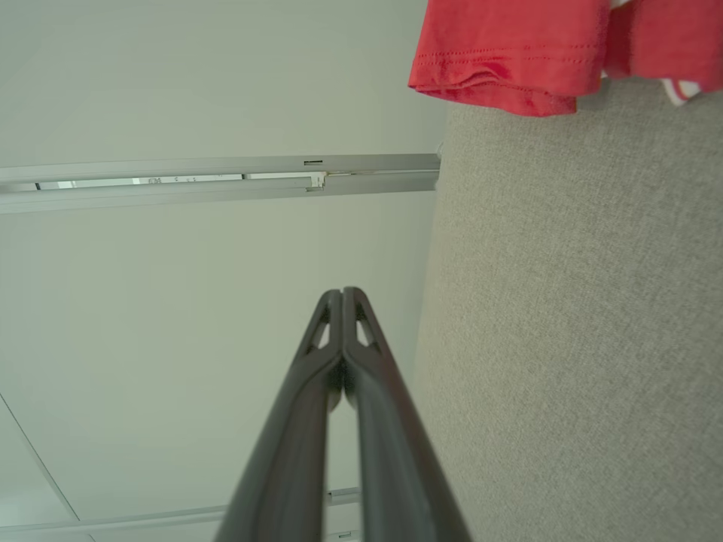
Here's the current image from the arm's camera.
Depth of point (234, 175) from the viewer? 56.8 cm or so.
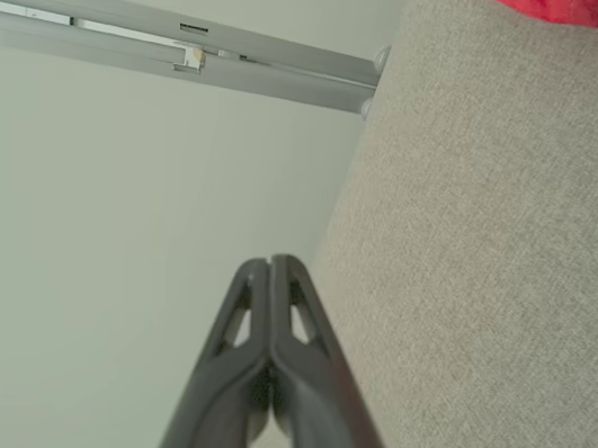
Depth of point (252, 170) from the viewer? 65.2 cm or so.
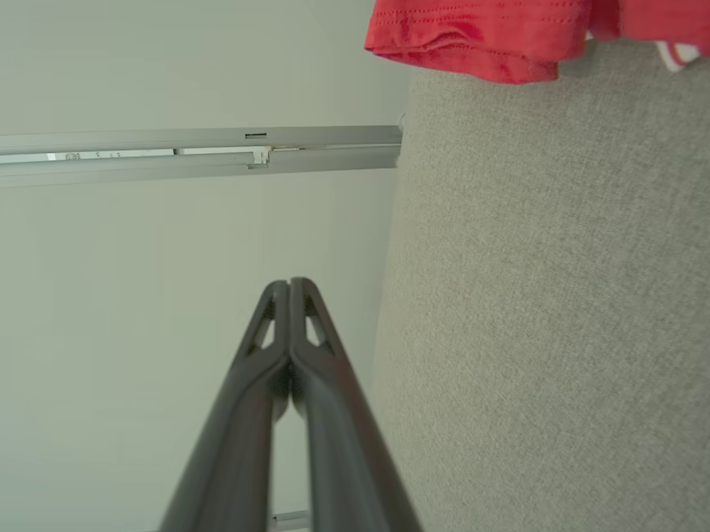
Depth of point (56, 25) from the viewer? 44.6 cm or so.
